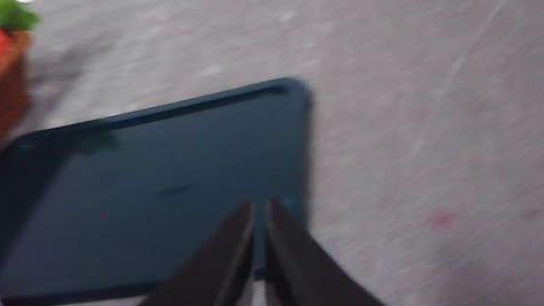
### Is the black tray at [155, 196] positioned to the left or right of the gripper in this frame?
Left.

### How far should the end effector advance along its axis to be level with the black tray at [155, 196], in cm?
17.5 centimeters.

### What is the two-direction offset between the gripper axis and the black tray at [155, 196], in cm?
Left: 6.4 centimeters, then down: 10.7 centimeters.

